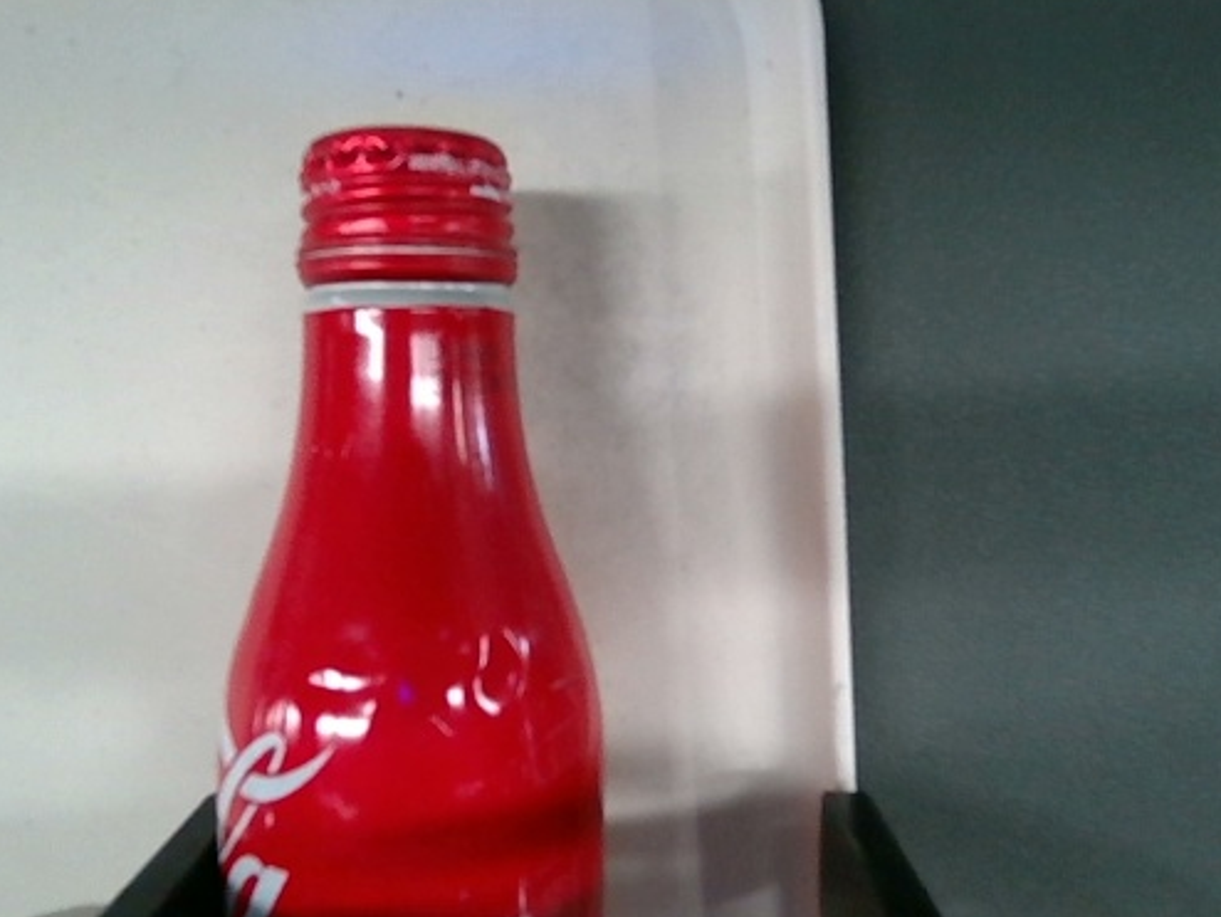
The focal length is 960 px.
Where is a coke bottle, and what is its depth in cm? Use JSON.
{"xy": [418, 705], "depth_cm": 11.1}
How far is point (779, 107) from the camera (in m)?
0.15
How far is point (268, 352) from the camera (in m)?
0.16
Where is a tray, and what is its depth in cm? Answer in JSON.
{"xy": [38, 260], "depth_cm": 15.5}
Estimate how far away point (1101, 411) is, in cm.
16.0
